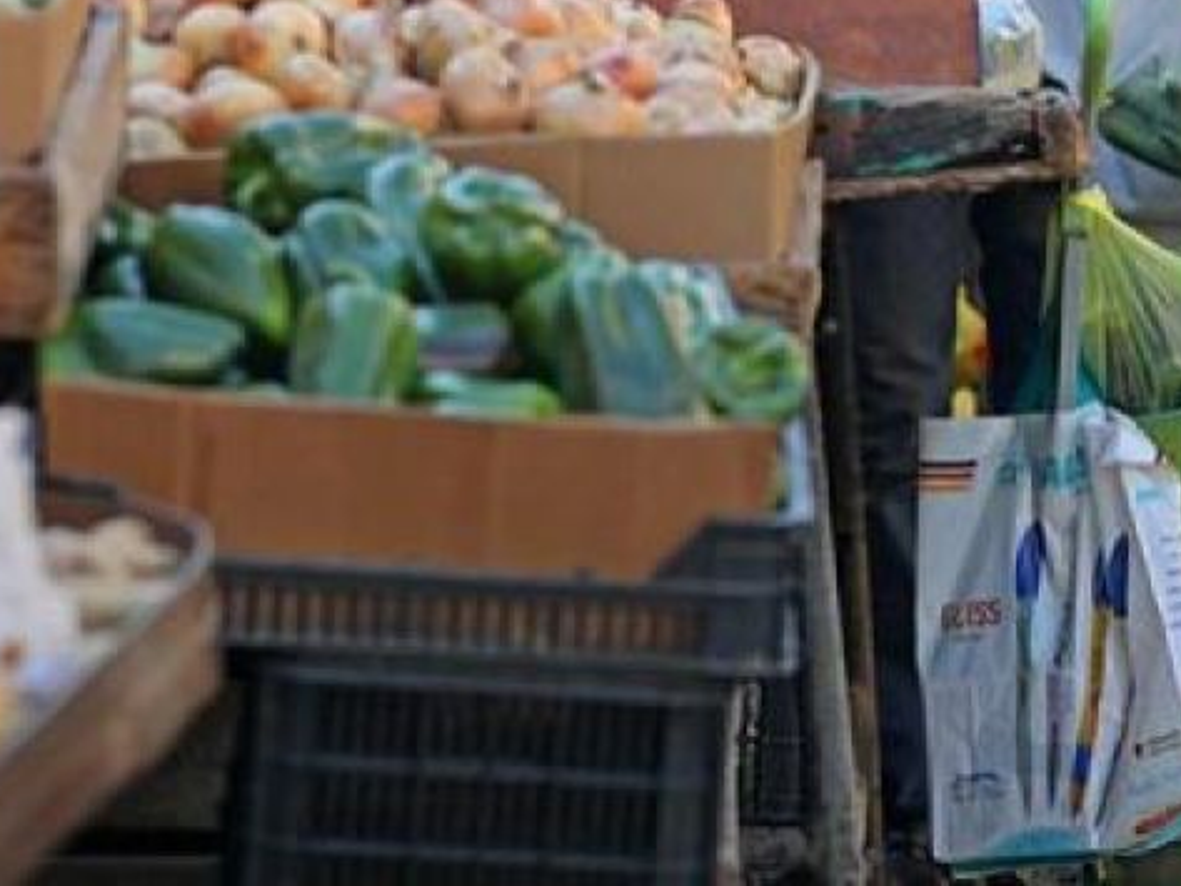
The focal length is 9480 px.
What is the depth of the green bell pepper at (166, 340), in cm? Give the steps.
Opposite edges: (69, 329), (242, 354)
Actual size ≈ 14.8 cm
Apparent size = √((242 − 69)² + (354 − 329)²) = 175 px
Depth = focal length × actual size ÷ apparent size = 9480 × 14.8 ÷ 175 = 801.7 cm
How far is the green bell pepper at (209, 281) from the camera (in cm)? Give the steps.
Opposite edges: (146, 234), (294, 308)
Actual size ≈ 14.4 cm
Apparent size = √((294 − 146)² + (308 − 234)²) = 165 px
Depth = focal length × actual size ÷ apparent size = 9480 × 14.4 ÷ 165 = 827.3 cm
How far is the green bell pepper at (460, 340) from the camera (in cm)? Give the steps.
Opposite edges: (419, 339), (514, 339)
Actual size ≈ 8.2 cm
Apparent size = 514 − 419 = 95 px
Depth = focal length × actual size ÷ apparent size = 9480 × 8.2 ÷ 95 = 818.3 cm
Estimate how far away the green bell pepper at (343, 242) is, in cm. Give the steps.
Opposite edges: (283, 240), (410, 253)
Actual size ≈ 11.4 cm
Apparent size = √((410 − 283)² + (253 − 240)²) = 128 px
Depth = focal length × actual size ÷ apparent size = 9480 × 11.4 ÷ 128 = 844.3 cm
